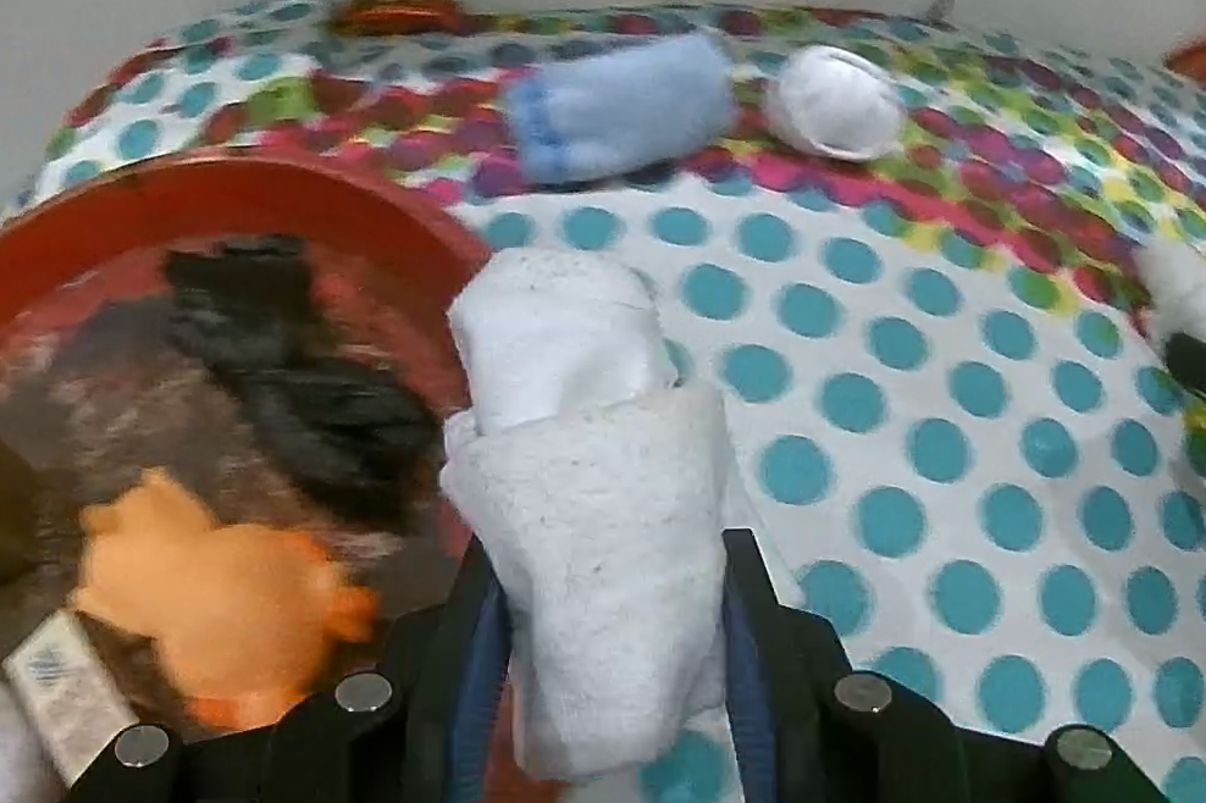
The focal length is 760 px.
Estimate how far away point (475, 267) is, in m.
0.226
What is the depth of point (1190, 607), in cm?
19.3
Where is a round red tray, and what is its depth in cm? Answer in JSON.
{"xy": [42, 241], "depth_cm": 25.6}
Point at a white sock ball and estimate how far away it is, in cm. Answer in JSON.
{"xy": [833, 103], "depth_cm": 29.0}
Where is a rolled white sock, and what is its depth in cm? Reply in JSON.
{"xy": [590, 472], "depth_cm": 10.1}
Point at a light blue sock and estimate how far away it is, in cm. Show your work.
Location: (618, 108)
Edge pixels: (511, 136), (733, 88)
Size in the image = sqrt((733 - 511)^2 + (136 - 88)^2) = 227 px
Actual size ≈ 9.4 cm
Depth = focal length * actual size / size in the image = 760 * 9.4 / 227 = 31.5 cm
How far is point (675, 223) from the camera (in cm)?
29.4
